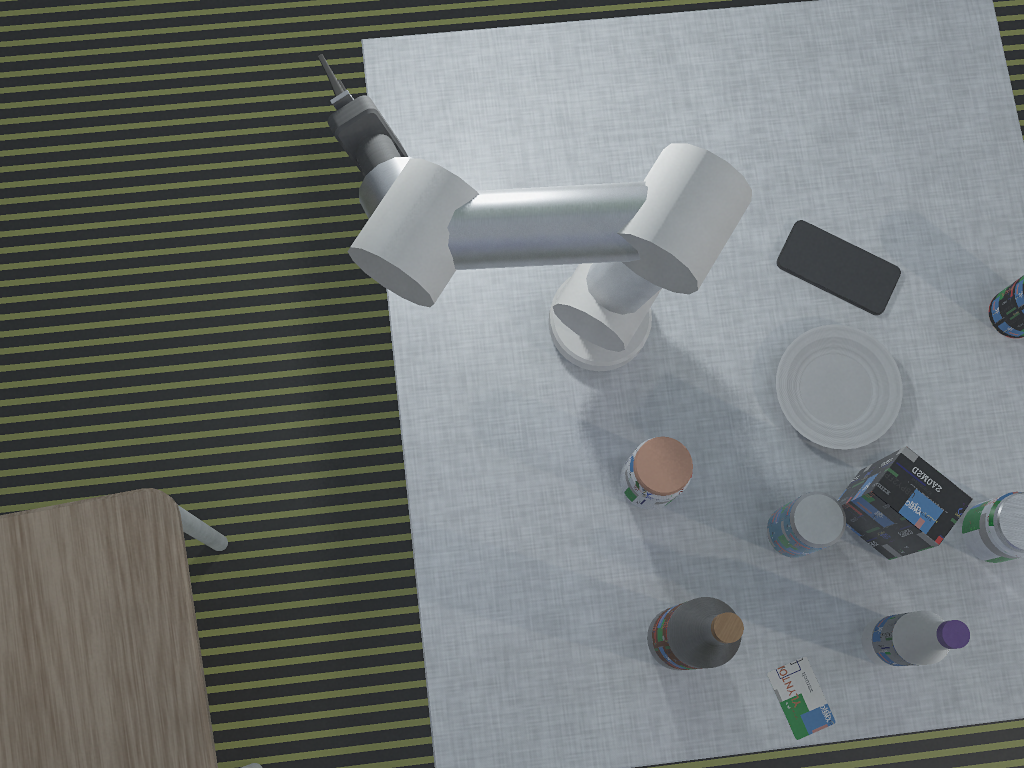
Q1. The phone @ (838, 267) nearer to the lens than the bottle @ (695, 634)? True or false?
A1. false

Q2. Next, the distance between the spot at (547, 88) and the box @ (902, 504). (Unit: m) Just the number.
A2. 0.72

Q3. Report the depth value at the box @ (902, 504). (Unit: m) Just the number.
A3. 1.47

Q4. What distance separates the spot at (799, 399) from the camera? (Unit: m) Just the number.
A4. 1.67

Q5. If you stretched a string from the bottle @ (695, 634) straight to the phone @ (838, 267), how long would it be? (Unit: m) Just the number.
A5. 0.58

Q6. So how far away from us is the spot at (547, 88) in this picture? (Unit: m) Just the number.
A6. 1.76

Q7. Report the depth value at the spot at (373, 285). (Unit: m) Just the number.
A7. 2.33

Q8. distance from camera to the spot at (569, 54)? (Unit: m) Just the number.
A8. 1.77

